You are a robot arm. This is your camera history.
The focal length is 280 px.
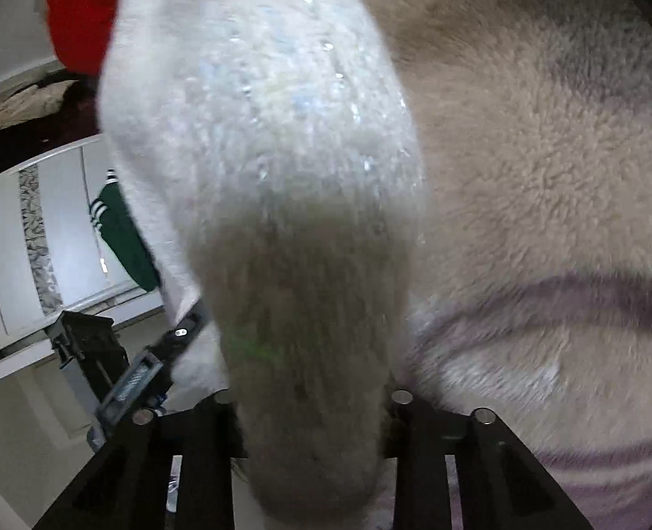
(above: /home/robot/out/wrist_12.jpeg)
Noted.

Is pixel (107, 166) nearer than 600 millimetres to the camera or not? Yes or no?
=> No
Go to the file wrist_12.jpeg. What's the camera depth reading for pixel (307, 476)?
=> 69 millimetres
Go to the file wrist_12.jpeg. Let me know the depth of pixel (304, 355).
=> 71 millimetres
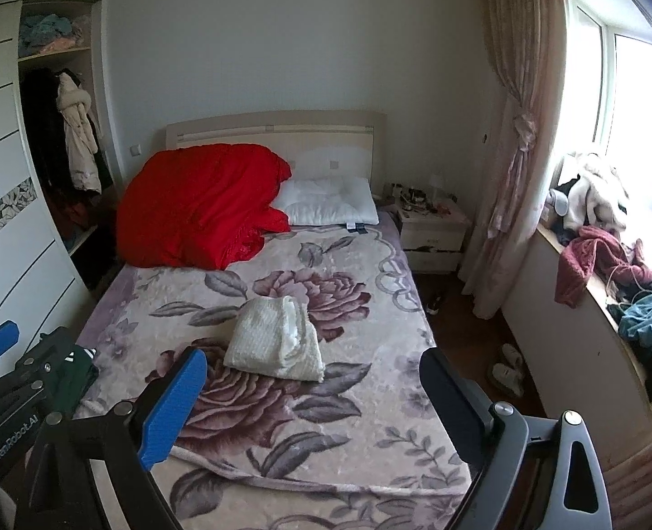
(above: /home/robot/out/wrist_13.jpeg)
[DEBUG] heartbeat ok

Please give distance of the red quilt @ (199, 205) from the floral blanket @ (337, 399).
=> 1175 millimetres
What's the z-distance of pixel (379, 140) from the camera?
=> 1737 millimetres
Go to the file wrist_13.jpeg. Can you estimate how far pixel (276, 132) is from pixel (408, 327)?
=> 1410 millimetres
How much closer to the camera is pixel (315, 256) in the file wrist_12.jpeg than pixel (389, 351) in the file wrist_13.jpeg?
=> 934 millimetres
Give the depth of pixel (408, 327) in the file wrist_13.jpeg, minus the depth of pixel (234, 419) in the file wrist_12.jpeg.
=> 1037 millimetres
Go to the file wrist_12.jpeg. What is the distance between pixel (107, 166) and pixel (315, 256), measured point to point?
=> 1595 millimetres
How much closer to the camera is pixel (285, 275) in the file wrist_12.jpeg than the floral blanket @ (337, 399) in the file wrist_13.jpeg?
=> 763 millimetres
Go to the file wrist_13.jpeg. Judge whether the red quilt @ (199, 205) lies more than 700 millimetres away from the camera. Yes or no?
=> Yes
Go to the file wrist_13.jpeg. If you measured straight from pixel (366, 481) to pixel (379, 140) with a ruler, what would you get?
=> 1853 millimetres
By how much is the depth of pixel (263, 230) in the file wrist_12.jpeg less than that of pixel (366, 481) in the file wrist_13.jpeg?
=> 535 millimetres
